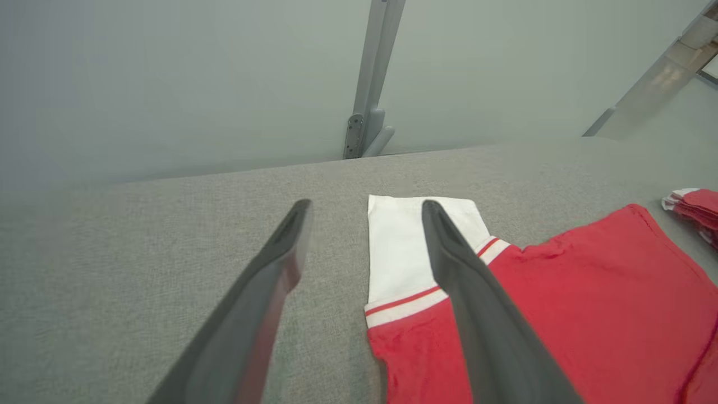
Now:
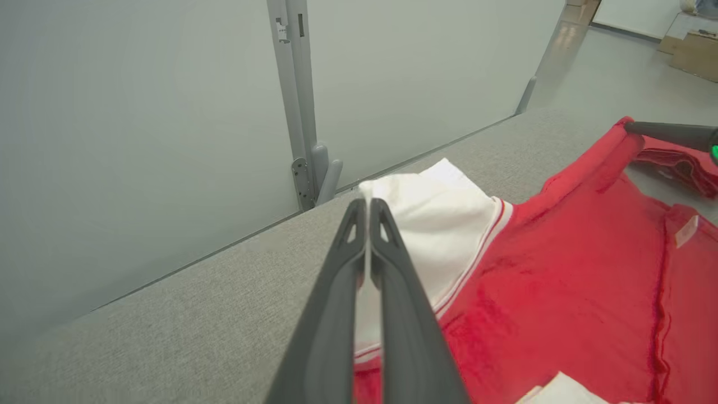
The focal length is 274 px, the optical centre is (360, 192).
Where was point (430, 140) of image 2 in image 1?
[484, 136]
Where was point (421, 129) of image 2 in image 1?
[479, 123]
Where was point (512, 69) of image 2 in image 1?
[594, 90]
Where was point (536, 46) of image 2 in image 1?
[628, 75]
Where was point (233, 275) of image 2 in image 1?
[287, 189]
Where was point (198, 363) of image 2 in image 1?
[249, 241]
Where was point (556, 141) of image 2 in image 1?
[609, 172]
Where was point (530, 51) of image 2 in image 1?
[620, 78]
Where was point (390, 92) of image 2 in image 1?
[462, 77]
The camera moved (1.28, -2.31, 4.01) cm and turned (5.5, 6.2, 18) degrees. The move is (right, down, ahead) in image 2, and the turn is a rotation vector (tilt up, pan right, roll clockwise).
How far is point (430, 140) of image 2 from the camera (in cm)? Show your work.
In image 1: (484, 136)
Lens distortion: small
With the camera's turn undone = (484, 136) rotated by (-5.5, -6.2, -18) degrees = (430, 135)
Shift in y = 135 - 140 = -5 px, too small to triangulate
Depth ≈ 82.0 cm
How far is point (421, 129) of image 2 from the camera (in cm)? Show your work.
In image 1: (479, 123)
Lens distortion: small
With the camera's turn undone = (479, 123) rotated by (-5.5, -6.2, -18) degrees = (422, 125)
Shift in y = 125 - 129 = -4 px, too small to triangulate
Depth ≈ 76.6 cm
